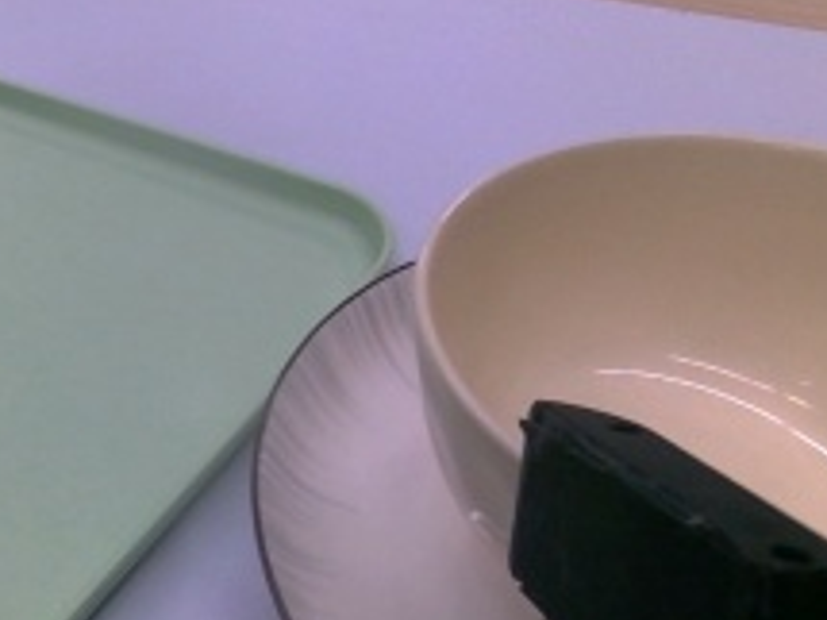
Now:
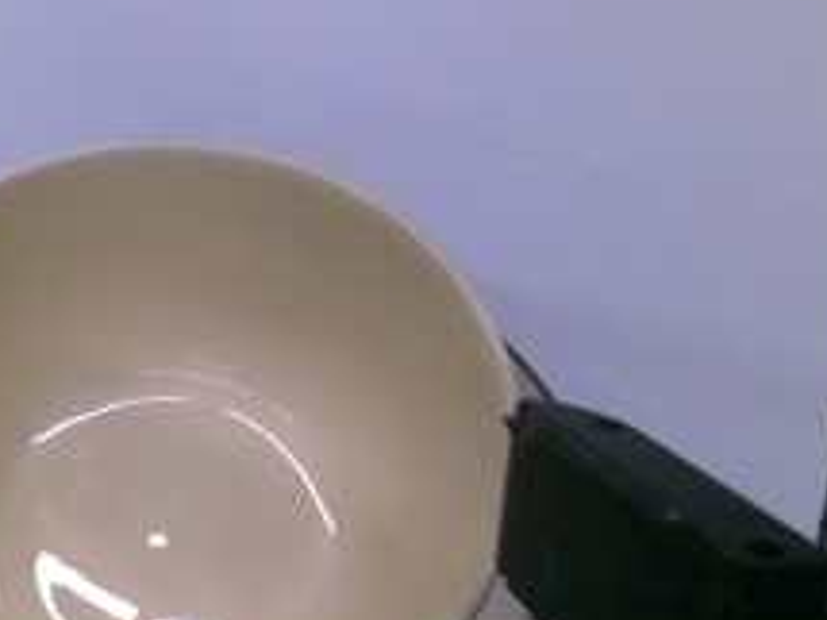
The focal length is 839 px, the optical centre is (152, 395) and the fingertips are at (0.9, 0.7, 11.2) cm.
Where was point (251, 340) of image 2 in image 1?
[761, 318]
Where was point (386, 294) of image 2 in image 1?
out of view
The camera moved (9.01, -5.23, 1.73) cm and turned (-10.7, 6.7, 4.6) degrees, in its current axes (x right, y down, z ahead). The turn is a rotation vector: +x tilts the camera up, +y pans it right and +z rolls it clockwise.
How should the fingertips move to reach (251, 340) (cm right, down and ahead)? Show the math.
In image 1: (761, 318)
Lens distortion: small
Corrected for the turn = (761, 318) rotated by (10.7, -6.7, -4.6) degrees = (628, 123)
Disparity in x = 628 − 251 = 377 px
Pixels from centre = 628 − 152 = 476 px
Depth = (focal length × move right − pixels from centre × move ahead) ÷ disparity = (839 × 9.01 − 476 × 1.73) ÷ 377 = (7559.39 − 823.48) ÷ 377 = 6735.91 ÷ 377 = 17.9 cm
Right of the camera = (x − centre x) × depth ÷ focal length = (251 − 152) × 17.9 ÷ 839 = 2.1 cm
Down from the camera = (y − centre y) × depth ÷ focal length = (340 − 395) × 17.9 ÷ 839 = -1.2 cm
Offset = (right, down, depth) − fingertips = (2.1, -1.2, 17.9) − (0.9, 0.7, 11.2) = (1.2, -1.9, 6.7) cm
Between the fingers? no
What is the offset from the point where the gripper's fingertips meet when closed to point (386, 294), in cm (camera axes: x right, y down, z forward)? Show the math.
In image 1: out of view, so can't triangulate
Depth ≈ 15.9 cm
Right of the camera = (x − centre x) × depth ÷ focal length = (386 − 152) × 15.9 ÷ 839 = 4.4 cm
Down from the camera = (y − centre y) × depth ÷ focal length = (294 − 395) × 15.9 ÷ 839 = -1.9 cm
Offset = (right, down, depth) − fingertips = (4.4, -1.9, 15.9) − (0.9, 0.7, 11.2) = (3.5, -2.6, 4.7) cm
Between the fingers? no
